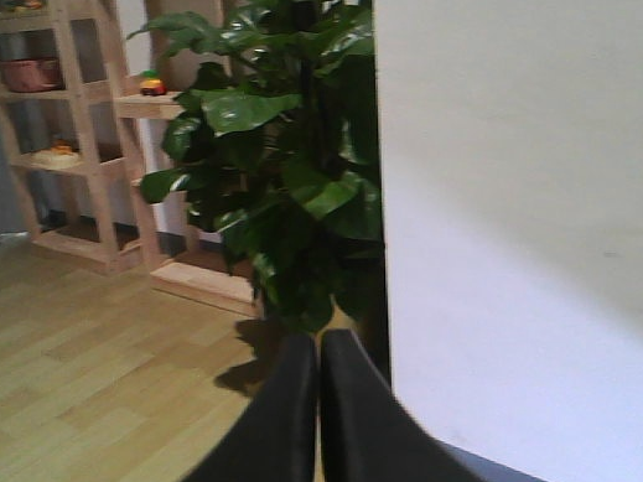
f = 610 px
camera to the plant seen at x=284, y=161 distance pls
161 centimetres, roughly.

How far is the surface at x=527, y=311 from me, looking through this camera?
Its depth is about 117 centimetres.

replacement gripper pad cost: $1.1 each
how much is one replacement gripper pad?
$1.1 each

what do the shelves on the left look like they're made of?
They look like they're made of light-coloured wood.

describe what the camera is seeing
A large leafy green plant stands beside a plain white panel, with open shelves holding a few items on the left and dark gripper fingers at the bottom.

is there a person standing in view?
No, there's nobody in view.

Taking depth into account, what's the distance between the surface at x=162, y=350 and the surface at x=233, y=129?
Close to 108 centimetres.

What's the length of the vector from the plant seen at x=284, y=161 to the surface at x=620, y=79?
Approximately 87 centimetres.

